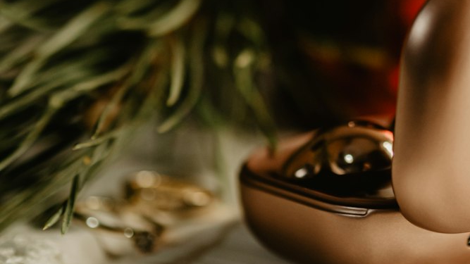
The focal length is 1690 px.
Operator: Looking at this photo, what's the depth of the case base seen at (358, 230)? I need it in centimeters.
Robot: 32.2 cm.
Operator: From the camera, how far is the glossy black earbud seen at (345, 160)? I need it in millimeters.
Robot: 329 mm.
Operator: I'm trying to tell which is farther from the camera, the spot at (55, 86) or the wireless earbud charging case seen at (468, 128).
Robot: The spot at (55, 86).
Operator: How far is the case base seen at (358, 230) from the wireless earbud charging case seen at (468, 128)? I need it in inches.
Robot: 1.3 in.
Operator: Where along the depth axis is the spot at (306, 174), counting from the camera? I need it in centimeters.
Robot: 33.3 cm.
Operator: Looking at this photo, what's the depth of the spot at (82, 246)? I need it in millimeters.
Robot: 349 mm.
